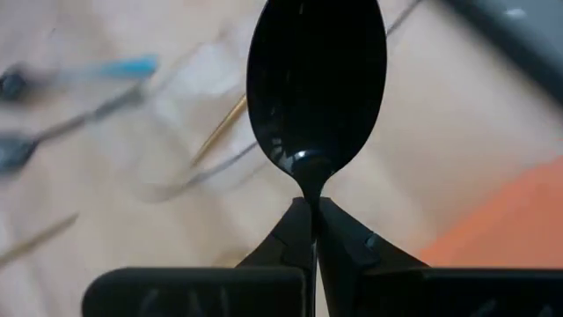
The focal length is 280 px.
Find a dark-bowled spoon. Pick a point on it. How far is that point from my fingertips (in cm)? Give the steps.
Where the fingertips would meet: pixel (309, 207), depth ≈ 10.9 cm
Dark-bowled spoon: pixel (318, 58), depth ≈ 9.9 cm
Forward = object depth - fingertip depth = 9.9 - 10.9 = -1.0 cm
Right of the fingertips ≈ 0.2 cm
Down from the fingertips ≈ -5.4 cm
Total distance = √(forward² + right² + down²) = √((-1.0)² + 0.2² + (-5.4)²) = 5.5 cm
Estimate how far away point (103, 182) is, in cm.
29.6
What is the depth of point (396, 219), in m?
0.25
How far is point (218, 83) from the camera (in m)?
0.30
